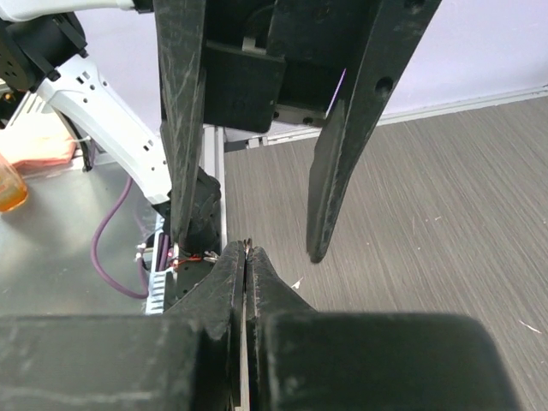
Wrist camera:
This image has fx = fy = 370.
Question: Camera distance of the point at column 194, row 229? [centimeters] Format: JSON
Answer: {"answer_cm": 51.9}

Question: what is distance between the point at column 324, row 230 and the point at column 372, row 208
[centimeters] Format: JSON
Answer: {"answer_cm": 47.6}

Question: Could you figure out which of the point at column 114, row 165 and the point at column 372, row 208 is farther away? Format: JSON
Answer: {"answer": "point at column 114, row 165"}

